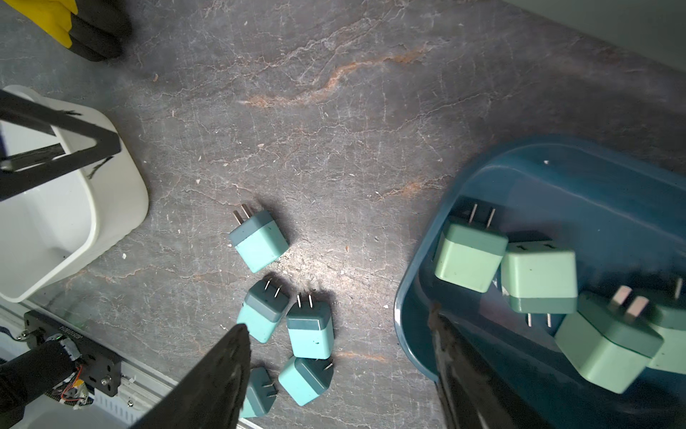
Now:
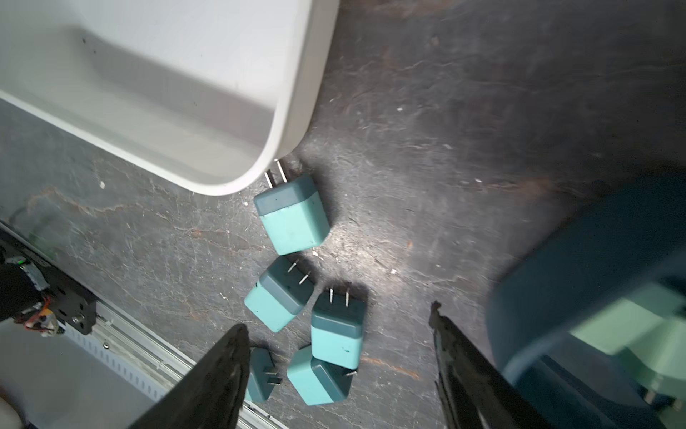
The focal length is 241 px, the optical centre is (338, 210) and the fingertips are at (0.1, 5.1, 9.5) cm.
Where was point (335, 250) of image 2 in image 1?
[298, 265]
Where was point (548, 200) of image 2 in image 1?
[423, 195]
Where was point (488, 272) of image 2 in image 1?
[404, 256]
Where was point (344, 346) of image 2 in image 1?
[314, 340]
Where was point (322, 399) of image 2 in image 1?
[309, 395]
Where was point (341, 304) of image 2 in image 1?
[307, 306]
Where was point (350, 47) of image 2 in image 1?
[278, 127]
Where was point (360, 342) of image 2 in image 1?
[326, 334]
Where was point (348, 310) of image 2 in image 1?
[313, 309]
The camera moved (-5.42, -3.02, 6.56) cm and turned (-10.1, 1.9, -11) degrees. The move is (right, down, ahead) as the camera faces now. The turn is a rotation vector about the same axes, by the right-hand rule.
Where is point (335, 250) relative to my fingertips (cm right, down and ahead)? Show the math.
In image 1: (298, 265)
Lens distortion: small
Corrected for the turn = (298, 265) rotated by (10.1, -1.9, 11) degrees = (285, 213)
Shift in x = 285 - 335 = -50 px
Pixels from centre = 285 - 338 = -53 px
Depth = (focal length * move right - pixels from centre * move ahead) / shift = (241 * (-5.42) - (-53) * 6.56) / (-50) = (-1306.22 - (-347.68)) / (-50) = -958.54 / (-50) = 19.2 cm
Right of the camera: about -0.2 cm
Down from the camera: about 2.9 cm
From the fingertips = (right, down, depth) - fingertips = (-0.2, 2.9, 19.2) - (0.1, 5.1, 9.5) = (-0.3, -2.2, 9.7) cm
Between the fingers? no
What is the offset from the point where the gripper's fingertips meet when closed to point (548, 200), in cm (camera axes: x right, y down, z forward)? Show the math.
In image 1: (423, 195)
Lens distortion: small
Corrected for the turn = (423, 195) rotated by (10.1, -1.9, 11) degrees = (421, 168)
Shift in x = 421 - 548 = -127 px
Pixels from centre = 421 - 338 = 83 px
Depth = (focal length * move right - pixels from centre * move ahead) / shift = (241 * (-5.42) - 83 * 6.56) / (-127) = (-1306.22 - 544.48) / (-127) = -1850.7 / (-127) = 14.6 cm
Right of the camera = (x - centre x) * depth / focal length = (548 - 338) * 14.6 / 241 = 12.7 cm
Down from the camera = (y - centre y) * depth / focal length = (200 - 210) * 14.6 / 241 = -0.6 cm
From the fingertips = (right, down, depth) - fingertips = (12.7, -0.6, 14.6) - (0.1, 5.1, 9.5) = (12.6, -5.7, 5.1) cm
Between the fingers? no
